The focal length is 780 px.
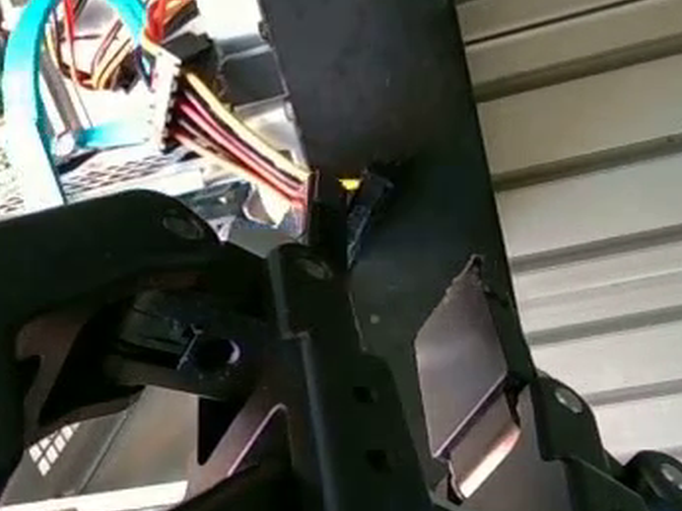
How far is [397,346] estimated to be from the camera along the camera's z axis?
17.4cm

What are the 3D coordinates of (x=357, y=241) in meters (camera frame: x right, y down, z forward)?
(0.003, -0.003, 0.160)

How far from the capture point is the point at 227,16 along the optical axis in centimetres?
15.6

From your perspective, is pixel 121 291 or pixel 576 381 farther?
pixel 576 381

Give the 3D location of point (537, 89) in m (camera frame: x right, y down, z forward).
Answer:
(0.079, -0.067, 0.322)

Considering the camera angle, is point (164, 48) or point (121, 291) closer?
point (121, 291)

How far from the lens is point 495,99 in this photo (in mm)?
326

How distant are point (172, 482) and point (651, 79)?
0.783 feet

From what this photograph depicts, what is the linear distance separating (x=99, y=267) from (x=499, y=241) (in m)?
0.092

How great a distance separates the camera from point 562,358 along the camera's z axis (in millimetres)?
371

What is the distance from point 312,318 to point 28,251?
0.036m

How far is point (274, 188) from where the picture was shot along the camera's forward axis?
0.160 metres

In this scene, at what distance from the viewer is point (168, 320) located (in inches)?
4.30

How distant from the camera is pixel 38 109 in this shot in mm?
157

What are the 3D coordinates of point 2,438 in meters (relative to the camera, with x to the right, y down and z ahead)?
(-0.031, 0.017, 0.070)

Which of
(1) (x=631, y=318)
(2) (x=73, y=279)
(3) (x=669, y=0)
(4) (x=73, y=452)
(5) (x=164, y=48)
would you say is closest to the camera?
(2) (x=73, y=279)

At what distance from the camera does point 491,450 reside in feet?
0.391

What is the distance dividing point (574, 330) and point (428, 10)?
0.251m

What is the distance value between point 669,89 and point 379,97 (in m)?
0.207

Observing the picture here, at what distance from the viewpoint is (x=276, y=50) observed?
0.152 meters

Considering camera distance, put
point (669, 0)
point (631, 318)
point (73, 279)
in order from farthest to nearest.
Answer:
point (631, 318) > point (669, 0) > point (73, 279)

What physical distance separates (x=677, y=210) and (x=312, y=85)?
0.236 metres

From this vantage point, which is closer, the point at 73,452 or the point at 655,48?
the point at 73,452
